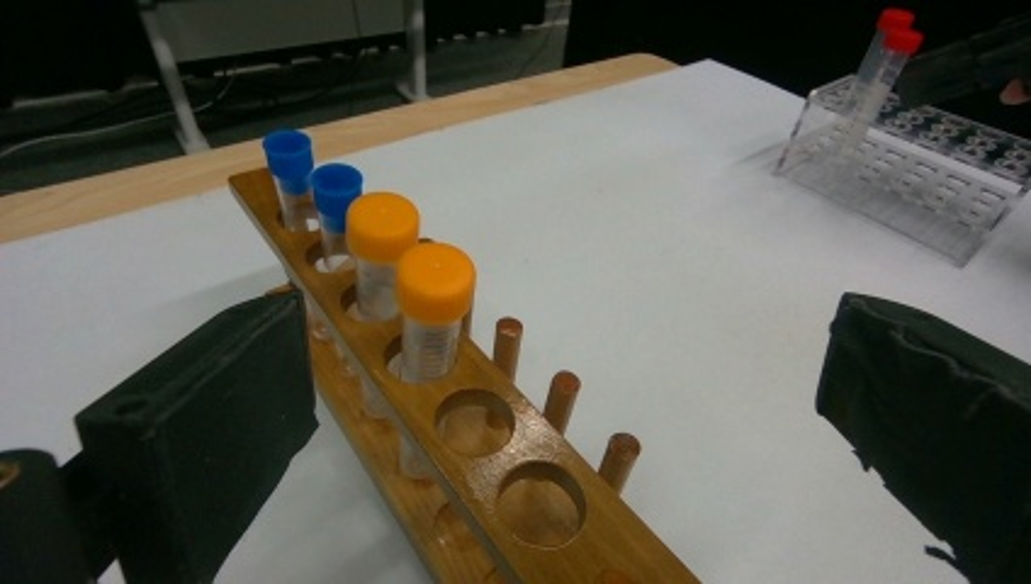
Prompt: If this photo were mirrored horizontally, which would appear on the right, the red cap located at (903, 40) or the orange cap located at (434, 266)?
Response: the orange cap

Prompt: Someone ordered these by distance from the lens, farthest first: the red cap located at (903, 40), then the orange cap located at (434, 266). Is that correct or wrong?
Response: correct

Prompt: Would 'it's to the left of the red cap located at (903, 40)' be a correct hint for locating the orange cap located at (434, 266) in this photo?
Response: yes

Prompt: If the robot collected items in top-down order as shown in the photo, which of the orange cap located at (434, 266) or the red cap located at (903, 40) would be collected later?
Response: the orange cap

